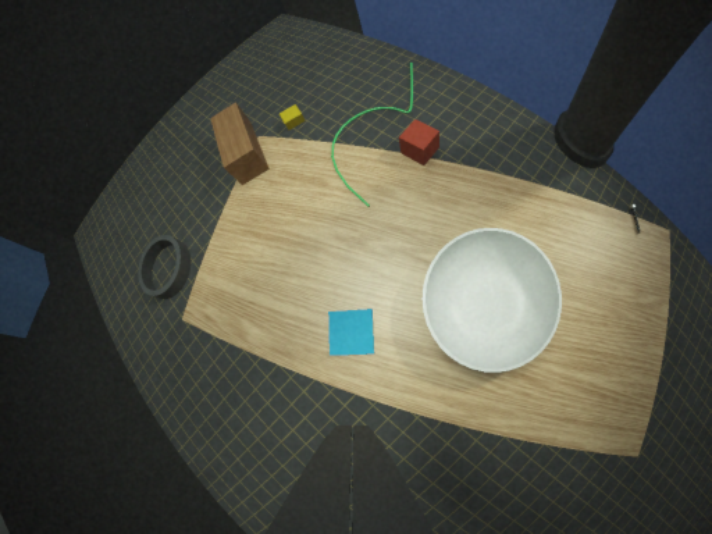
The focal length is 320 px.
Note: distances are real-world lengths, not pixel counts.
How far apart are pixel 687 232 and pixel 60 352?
8.669 ft

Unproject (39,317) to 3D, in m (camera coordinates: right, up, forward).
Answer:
(-2.086, -0.335, 1.388)

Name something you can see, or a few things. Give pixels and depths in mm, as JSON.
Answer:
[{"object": "tile", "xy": [351, 333], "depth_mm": 345}, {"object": "block", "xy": [238, 145], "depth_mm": 394}, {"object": "cube", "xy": [419, 142], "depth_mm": 355}, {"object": "bowl", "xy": [491, 299], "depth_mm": 323}]

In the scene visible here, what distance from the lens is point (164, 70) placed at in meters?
0.477

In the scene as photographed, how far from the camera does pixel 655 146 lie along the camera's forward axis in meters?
0.411

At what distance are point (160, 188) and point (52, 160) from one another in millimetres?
257

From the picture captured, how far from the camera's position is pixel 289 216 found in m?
0.405

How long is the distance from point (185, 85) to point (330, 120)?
37.2 centimetres

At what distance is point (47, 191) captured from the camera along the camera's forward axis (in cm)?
41.9

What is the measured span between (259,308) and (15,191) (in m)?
0.558

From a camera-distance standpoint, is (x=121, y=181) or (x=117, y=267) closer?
(x=117, y=267)

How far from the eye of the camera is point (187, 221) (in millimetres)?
445

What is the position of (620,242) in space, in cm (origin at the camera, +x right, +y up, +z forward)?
(32.7, 3.0, 30.6)

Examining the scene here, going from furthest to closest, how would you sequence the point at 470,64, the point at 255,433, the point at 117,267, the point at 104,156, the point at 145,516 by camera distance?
the point at 145,516
the point at 470,64
the point at 104,156
the point at 117,267
the point at 255,433

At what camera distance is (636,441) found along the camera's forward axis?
0.784ft

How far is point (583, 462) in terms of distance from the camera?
0.829 feet

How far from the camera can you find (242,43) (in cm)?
56.1

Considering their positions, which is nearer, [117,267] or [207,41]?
[117,267]
